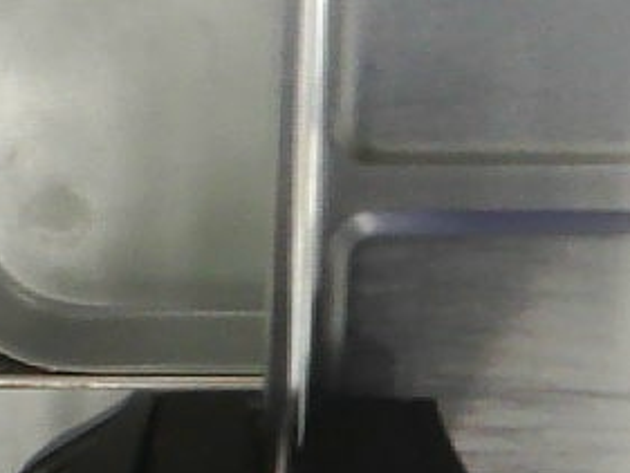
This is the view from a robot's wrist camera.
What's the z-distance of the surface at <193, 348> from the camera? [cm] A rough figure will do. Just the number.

25

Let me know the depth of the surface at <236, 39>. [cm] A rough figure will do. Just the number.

26

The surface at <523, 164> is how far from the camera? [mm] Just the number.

131

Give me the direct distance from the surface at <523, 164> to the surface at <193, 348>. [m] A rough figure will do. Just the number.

0.14

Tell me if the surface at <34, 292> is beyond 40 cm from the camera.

No.

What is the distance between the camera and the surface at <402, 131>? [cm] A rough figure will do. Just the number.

13

